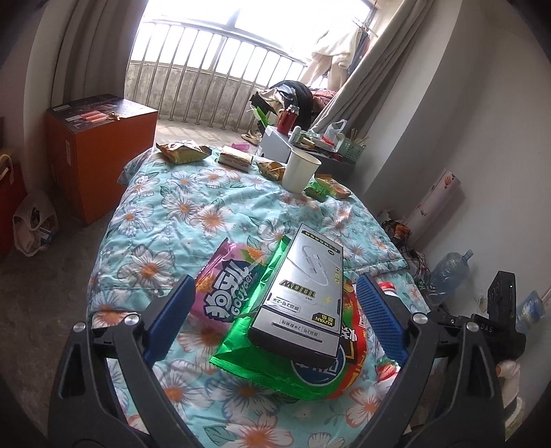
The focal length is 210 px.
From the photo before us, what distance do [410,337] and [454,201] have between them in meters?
1.900

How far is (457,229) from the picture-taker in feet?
4.188

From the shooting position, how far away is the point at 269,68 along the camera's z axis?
73.21 inches

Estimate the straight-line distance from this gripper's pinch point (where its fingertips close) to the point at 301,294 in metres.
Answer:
0.089

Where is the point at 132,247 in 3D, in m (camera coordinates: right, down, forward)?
(-0.176, 0.034, 0.212)

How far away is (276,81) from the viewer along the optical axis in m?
1.996

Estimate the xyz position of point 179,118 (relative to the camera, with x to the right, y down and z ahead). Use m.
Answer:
(-1.053, -1.089, 1.934)

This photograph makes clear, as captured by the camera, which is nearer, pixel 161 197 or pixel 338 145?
pixel 161 197

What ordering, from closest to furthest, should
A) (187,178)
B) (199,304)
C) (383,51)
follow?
(199,304), (187,178), (383,51)

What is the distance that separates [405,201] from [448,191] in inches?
20.68

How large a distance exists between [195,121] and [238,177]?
2.055 meters

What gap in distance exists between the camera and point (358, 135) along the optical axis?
4.914ft

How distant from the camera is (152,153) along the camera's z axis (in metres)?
0.398

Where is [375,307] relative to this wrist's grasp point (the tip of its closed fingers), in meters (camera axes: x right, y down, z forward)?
(0.048, 0.008, -0.042)

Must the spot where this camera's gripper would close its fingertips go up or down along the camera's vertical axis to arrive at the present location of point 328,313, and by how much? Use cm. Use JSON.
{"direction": "down", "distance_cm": 5.9}

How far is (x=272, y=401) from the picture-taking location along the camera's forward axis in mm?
154

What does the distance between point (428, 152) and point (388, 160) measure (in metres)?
0.551

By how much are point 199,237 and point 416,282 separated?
65.09 inches

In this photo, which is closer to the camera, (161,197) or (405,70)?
(161,197)

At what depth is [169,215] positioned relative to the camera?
0.281m

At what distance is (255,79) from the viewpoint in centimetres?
190.6

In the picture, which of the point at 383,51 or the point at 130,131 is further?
the point at 383,51

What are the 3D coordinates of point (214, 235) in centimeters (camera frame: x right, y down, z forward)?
(-8.8, 2.2, 28.8)

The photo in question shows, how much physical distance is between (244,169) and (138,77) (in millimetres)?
2083

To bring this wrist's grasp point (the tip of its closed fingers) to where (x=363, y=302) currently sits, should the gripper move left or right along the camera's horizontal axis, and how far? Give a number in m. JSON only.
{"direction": "right", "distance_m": 0.048}

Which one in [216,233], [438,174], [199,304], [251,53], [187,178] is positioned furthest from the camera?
[251,53]

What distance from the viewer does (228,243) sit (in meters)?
0.269
